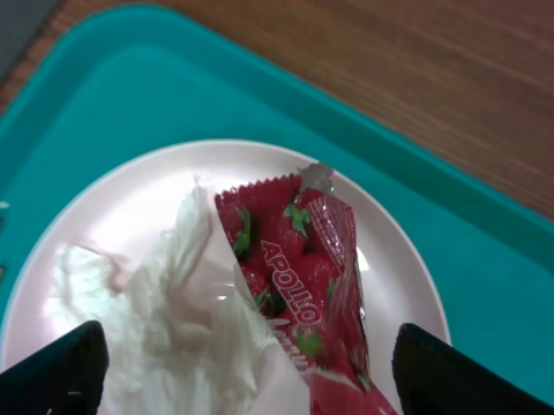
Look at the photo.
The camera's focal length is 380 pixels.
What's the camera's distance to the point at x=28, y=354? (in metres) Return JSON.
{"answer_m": 0.160}
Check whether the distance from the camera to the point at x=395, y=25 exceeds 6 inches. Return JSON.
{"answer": true}
